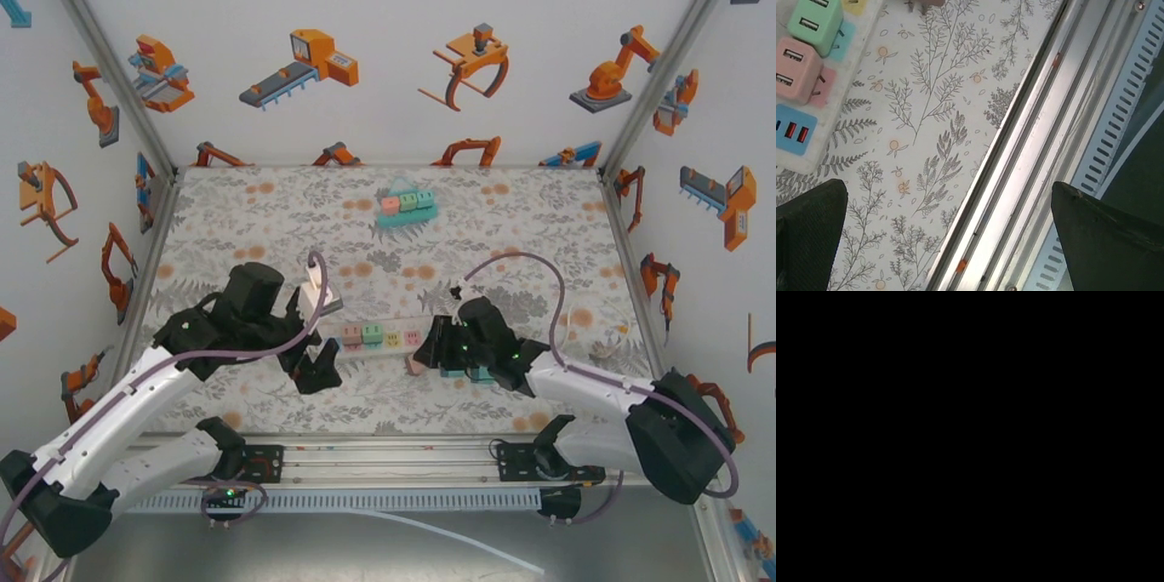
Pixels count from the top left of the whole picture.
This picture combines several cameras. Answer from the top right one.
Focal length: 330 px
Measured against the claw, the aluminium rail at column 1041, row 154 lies right.
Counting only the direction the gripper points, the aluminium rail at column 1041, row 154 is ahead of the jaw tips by 5.7 inches.
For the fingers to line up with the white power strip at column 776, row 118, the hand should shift 5.4 inches left.
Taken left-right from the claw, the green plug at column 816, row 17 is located 3.6 inches left.
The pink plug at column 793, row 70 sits 5.8 inches from the gripper's fingertips.
